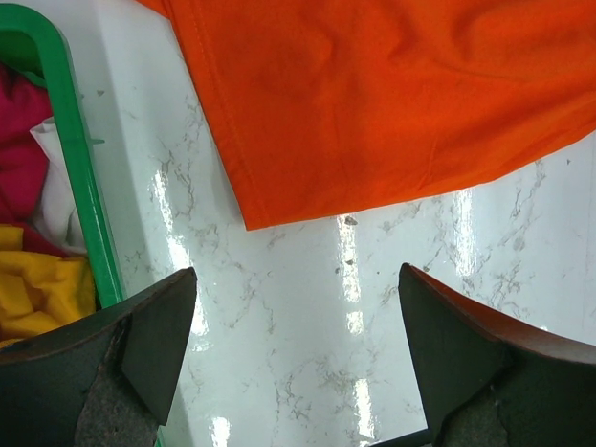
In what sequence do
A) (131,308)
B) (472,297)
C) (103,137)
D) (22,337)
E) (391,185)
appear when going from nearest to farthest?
1. (131,308)
2. (22,337)
3. (103,137)
4. (391,185)
5. (472,297)

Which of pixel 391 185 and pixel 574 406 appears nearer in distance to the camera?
pixel 574 406

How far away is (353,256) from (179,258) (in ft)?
0.440

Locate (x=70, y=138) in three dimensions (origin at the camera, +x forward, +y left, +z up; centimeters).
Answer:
(18.7, 11.4, 4.3)

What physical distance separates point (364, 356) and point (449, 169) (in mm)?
171

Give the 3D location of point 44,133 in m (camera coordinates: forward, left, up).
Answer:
(0.202, 0.137, 0.049)

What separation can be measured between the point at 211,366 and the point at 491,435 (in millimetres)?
251

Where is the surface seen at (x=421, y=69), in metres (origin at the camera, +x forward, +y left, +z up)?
(0.264, -0.087, 0.109)

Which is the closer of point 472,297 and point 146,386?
point 146,386

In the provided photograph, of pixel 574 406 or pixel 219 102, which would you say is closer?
pixel 574 406

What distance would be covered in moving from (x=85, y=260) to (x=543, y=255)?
14.78 inches

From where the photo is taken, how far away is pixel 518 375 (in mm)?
67

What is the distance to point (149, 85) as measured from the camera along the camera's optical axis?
24.5cm

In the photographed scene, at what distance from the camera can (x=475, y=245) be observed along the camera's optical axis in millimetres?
327

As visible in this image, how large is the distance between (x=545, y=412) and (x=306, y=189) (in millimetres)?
216

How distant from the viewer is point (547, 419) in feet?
0.198

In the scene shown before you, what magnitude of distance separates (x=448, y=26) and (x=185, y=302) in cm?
25.0

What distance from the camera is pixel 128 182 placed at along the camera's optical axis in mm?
254

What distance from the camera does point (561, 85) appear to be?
0.938 ft

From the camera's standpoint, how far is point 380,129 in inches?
10.53

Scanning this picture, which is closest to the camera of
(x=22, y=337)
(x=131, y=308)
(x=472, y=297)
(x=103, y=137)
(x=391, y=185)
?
(x=131, y=308)

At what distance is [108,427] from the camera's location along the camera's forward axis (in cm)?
8.1

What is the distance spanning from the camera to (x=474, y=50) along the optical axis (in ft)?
0.857
